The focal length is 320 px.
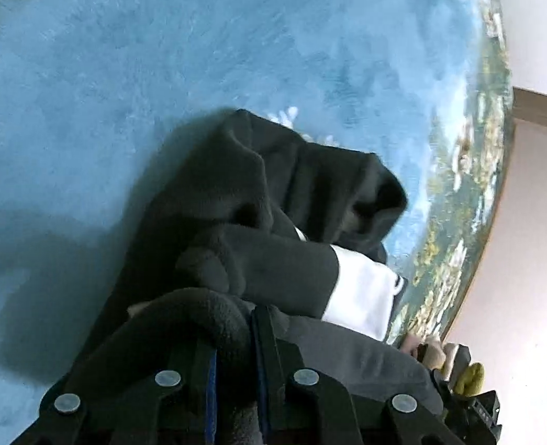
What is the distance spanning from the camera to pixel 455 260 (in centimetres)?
78.2

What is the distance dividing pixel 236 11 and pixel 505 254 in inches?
68.02

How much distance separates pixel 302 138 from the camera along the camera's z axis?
213 mm

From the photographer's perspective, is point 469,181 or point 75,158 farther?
point 469,181

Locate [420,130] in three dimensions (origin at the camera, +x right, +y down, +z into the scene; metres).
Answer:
(0.187, -0.115, 0.363)

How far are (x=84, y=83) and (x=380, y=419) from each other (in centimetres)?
16.2

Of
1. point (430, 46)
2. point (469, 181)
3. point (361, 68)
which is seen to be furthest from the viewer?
point (469, 181)

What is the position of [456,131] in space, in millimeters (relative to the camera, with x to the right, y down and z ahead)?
(318, -155, 472)

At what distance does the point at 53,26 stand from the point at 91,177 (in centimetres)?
7.5

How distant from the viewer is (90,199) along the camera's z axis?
0.438 ft

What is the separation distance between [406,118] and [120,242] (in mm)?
314

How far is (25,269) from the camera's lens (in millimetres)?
118

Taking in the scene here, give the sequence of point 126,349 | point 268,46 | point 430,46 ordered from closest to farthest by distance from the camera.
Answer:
point 126,349
point 268,46
point 430,46

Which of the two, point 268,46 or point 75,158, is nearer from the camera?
point 75,158

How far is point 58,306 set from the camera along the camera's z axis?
13.5cm

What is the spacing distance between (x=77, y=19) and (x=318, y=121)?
0.570ft

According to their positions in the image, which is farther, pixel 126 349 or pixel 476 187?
pixel 476 187

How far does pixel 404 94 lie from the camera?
0.310 meters

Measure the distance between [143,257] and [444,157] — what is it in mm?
469

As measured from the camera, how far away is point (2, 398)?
0.380ft

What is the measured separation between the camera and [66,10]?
96 millimetres

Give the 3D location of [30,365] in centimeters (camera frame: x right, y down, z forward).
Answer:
(-13.4, 8.1, 12.9)

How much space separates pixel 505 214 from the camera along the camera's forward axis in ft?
4.328
